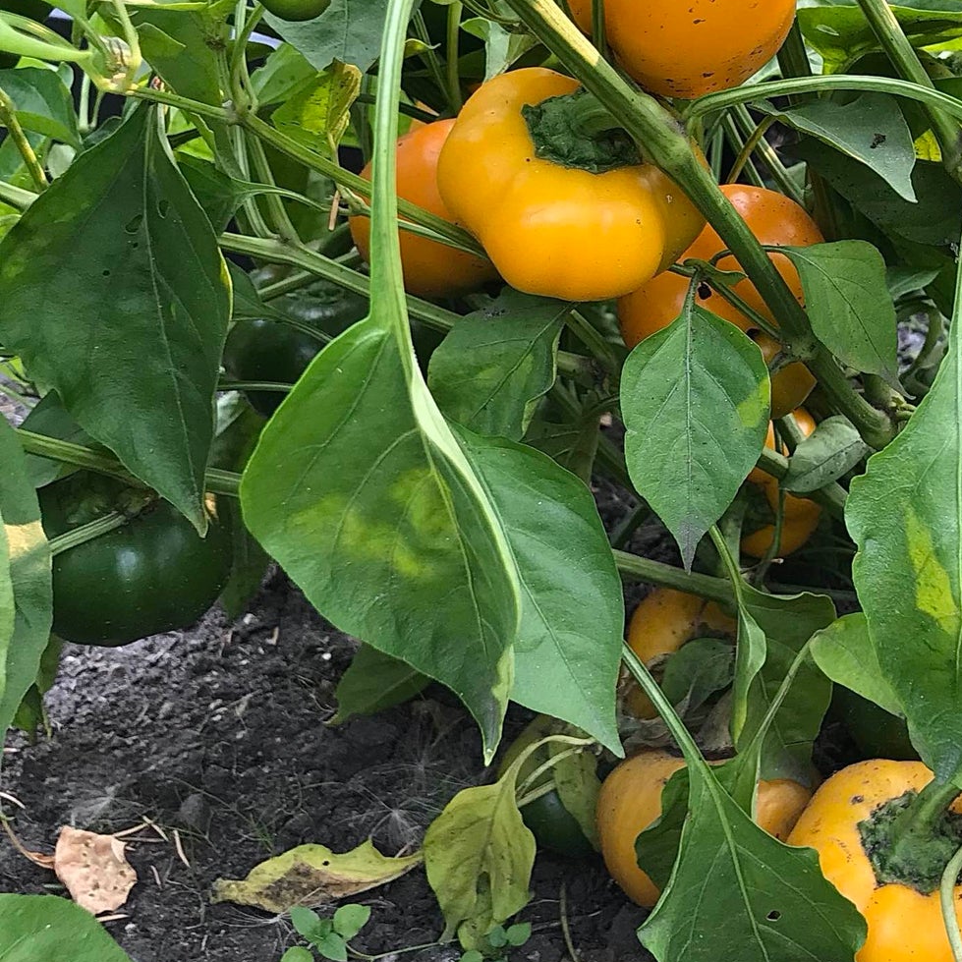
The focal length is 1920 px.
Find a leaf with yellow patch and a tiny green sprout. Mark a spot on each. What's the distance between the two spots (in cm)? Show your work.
Leaf with yellow patch: at (312, 877), depth ≈ 59.9 cm
Tiny green sprout: at (321, 938), depth ≈ 58.6 cm
Difference in the image plane ≈ 1.6 cm
Depth difference = 59.9 - 58.6 = 1.3 cm
Straight-line distance = √(difference in the image plane² + depth difference²) = √(1.6² + 1.3²) = 2.1 cm
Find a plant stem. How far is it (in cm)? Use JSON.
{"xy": [689, 180], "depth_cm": 46.9}
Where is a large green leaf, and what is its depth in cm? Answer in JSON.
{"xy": [960, 559], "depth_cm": 44.1}
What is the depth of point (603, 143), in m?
0.485
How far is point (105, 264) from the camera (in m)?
0.497
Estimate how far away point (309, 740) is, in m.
0.673
